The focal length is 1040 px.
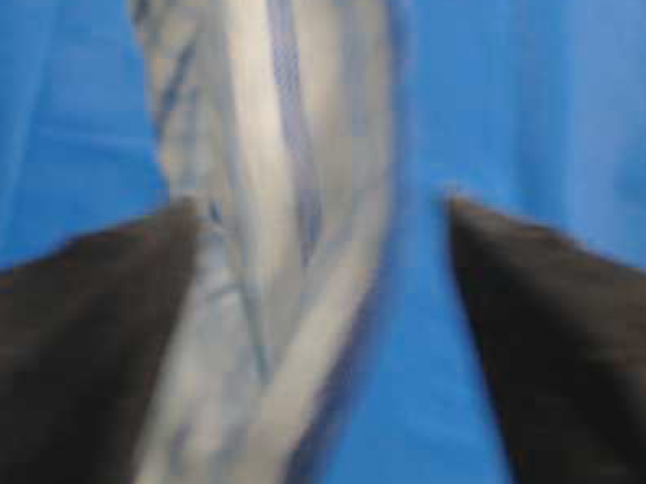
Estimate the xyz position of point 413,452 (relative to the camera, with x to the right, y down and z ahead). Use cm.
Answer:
(4.4, 10.3, 51.7)

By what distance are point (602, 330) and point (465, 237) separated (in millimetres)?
46

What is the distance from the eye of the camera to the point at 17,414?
9.5 centimetres

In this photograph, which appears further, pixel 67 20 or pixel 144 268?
pixel 67 20

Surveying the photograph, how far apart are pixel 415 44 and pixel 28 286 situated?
0.527 metres

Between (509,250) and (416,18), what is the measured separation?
0.519 meters

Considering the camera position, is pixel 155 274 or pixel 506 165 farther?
pixel 506 165

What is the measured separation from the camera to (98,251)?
13.0 centimetres

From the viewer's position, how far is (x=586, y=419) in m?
0.099

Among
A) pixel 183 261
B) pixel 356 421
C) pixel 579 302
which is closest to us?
pixel 579 302

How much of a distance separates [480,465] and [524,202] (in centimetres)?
14.9

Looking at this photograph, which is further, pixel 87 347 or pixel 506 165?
pixel 506 165

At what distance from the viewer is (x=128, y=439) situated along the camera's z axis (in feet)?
0.448

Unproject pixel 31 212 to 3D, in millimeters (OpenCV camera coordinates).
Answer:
(-159, -16, 564)

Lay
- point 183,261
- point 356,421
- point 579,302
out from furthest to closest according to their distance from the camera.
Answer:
point 356,421 → point 183,261 → point 579,302

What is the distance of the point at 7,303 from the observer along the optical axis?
11.0 centimetres

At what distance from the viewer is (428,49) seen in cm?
61.9

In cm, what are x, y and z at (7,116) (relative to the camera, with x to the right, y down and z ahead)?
(-18.1, -7.2, 59.1)

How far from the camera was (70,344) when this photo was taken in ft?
0.350

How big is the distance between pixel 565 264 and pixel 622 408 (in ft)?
0.112

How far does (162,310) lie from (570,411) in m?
0.063

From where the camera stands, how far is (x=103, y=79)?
0.603 m

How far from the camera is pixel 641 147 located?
0.597 m
